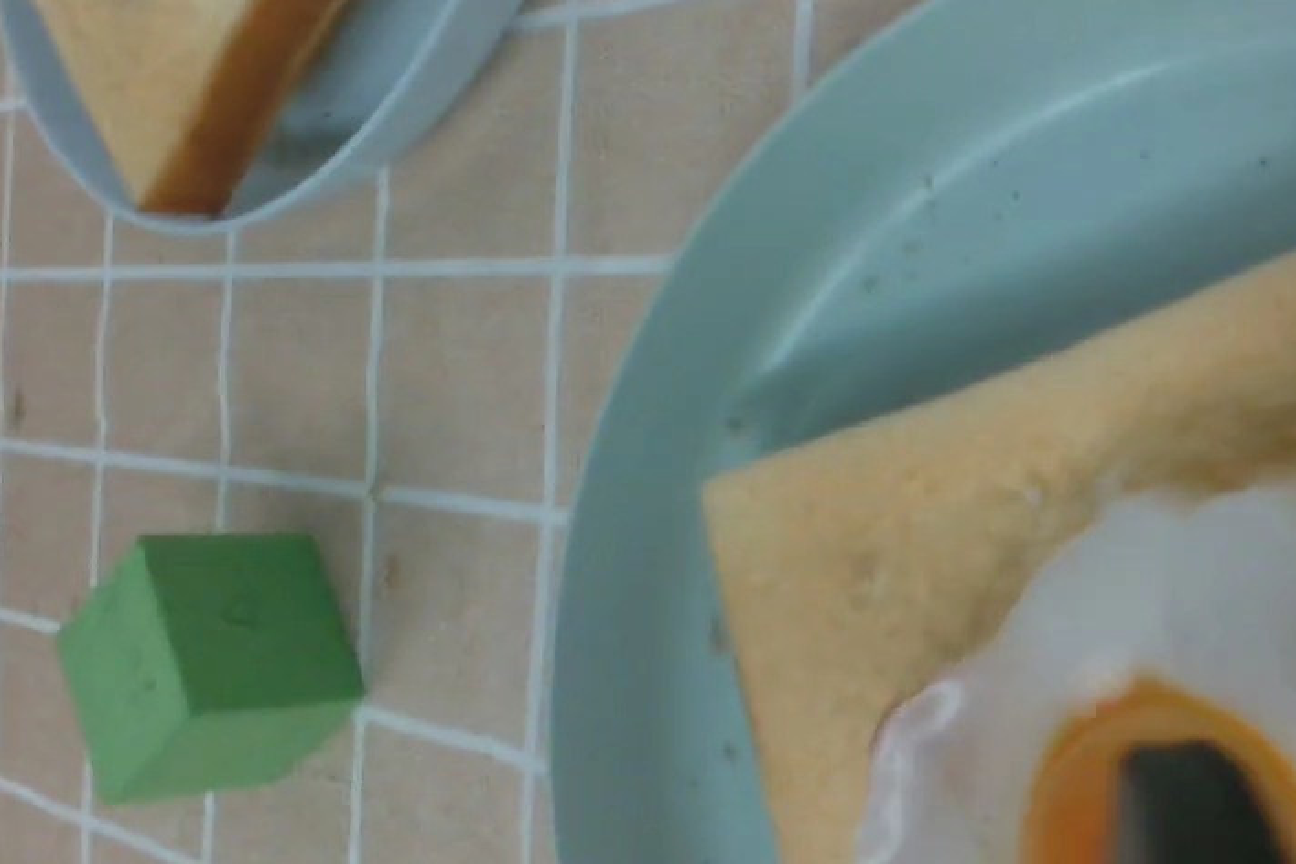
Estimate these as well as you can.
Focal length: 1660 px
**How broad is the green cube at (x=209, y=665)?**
around 1.9 in

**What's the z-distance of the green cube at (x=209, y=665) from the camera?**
around 10.9 in

